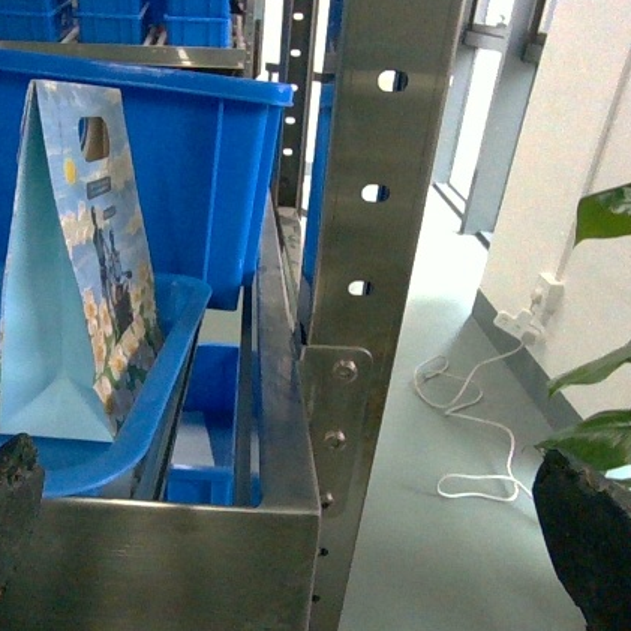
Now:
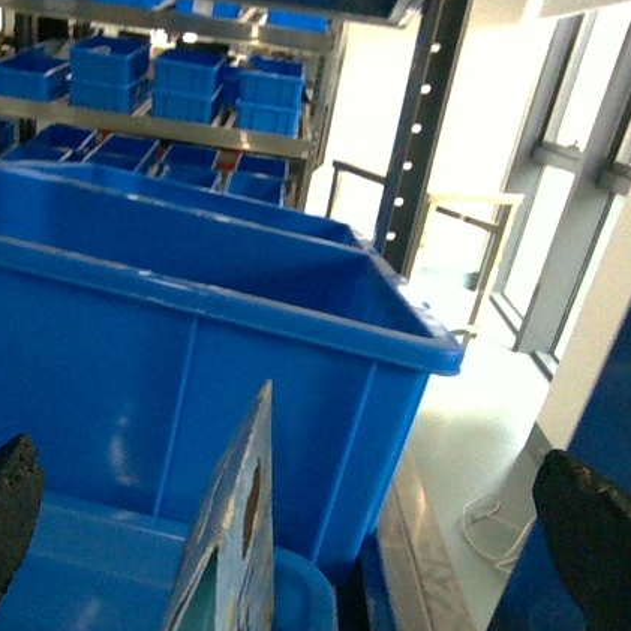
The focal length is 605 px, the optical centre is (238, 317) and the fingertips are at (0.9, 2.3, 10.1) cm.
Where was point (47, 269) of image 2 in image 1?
out of view
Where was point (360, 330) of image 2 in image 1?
[206, 77]
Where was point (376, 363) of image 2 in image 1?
[222, 102]
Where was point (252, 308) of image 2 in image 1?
[118, 72]
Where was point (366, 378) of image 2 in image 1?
[217, 117]
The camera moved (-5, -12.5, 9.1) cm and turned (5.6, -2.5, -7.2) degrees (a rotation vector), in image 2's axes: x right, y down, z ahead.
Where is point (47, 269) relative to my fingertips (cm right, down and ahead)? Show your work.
Same point in image 1: out of view, so can't triangulate
Depth by eye ≈ 31.8 cm
Right of the camera = (x − centre x) × depth / focal length = (47 − 238) × 31.8 / 605 = -10.0 cm
Down from the camera = (y − centre y) × depth / focal length = (269 − 317) × 31.8 / 605 = -2.5 cm
Offset = (right, down, depth) − fingertips = (-10.0, -2.5, 31.8) − (0.9, 2.3, 10.1) = (-10.9, -4.8, 21.7) cm
Is that point where the fingertips would close? no
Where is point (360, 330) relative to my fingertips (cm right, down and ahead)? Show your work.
Same point in image 1: (206, 77)
Lens distortion: small
Without the rotation = (206, 77) rotated by (-5.6, 2.5, 7.2) degrees = (259, 143)
Parallax in y = 143 − 330 = -187 px
Pixels from centre = 143 − 317 = -174 px
Depth = (focal length × move down − pixels from centre × move ahead) / parallax = (605 × (-12.5) − (-174) × 9.1) / (-187) = (-7562.5 − (-1583.4)) / (-187) = -5979.1 / (-187) = 32.0 cm
Right of the camera = (x − centre x) × depth / focal length = (360 − 238) × 32.0 / 605 = 6.5 cm
Down from the camera = (y − centre y) × depth / focal length = (330 − 317) × 32.0 / 605 = 0.7 cm
Offset = (right, down, depth) − fingertips = (6.5, 0.7, 32.0) − (0.9, 2.3, 10.1) = (5.6, -1.6, 21.9) cm
Is that point where the fingertips would close? no
